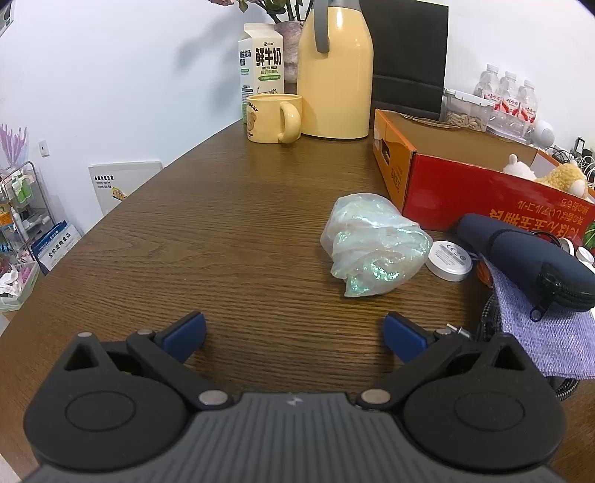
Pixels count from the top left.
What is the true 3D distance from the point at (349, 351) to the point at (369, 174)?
About 10.0 inches, straight-line.

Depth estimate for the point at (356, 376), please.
The camera is 5.2 inches from the point at (356, 376).

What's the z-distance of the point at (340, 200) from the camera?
Close to 6.9 inches.

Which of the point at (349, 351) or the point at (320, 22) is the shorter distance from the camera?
The point at (349, 351), it seems.

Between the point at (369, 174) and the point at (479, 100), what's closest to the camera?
I'd say the point at (369, 174).

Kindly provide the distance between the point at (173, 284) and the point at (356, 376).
Somewhere around 5.4 inches.

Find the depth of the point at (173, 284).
Looks like 7.2 inches.

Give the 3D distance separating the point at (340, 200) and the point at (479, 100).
roughly 20.7 inches

